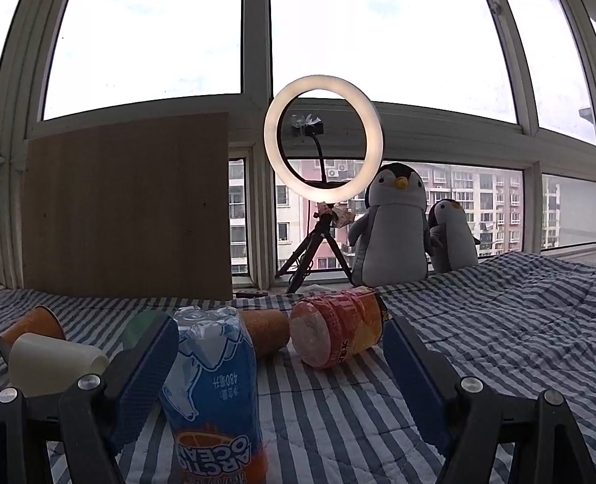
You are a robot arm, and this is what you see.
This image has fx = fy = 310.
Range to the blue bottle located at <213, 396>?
15.0 cm
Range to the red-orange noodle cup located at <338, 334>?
31.8 cm
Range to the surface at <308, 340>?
34.7 cm
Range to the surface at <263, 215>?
71.6 cm
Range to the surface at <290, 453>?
20.3 cm
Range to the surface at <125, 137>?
60.0 cm
